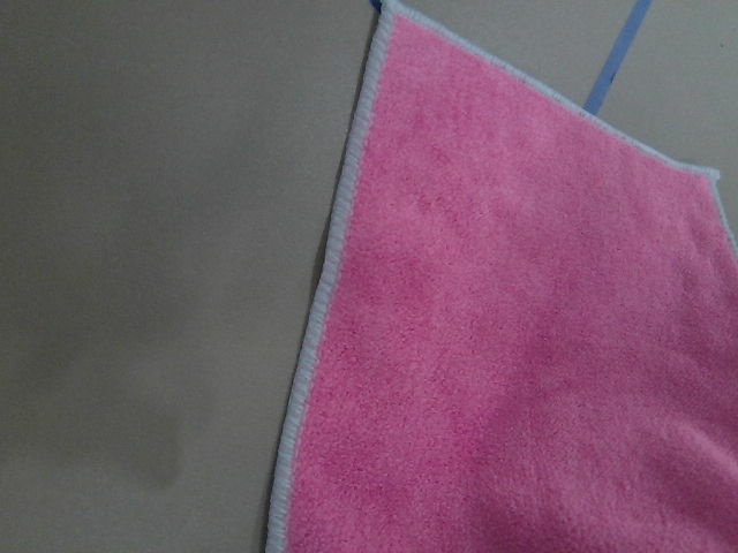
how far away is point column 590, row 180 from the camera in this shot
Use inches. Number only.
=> 10.9
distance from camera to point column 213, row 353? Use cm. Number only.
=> 18.1
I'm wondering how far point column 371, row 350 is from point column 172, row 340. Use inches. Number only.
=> 2.9
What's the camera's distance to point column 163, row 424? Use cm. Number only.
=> 17.4
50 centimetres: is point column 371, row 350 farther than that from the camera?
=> no
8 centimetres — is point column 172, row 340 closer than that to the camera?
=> no
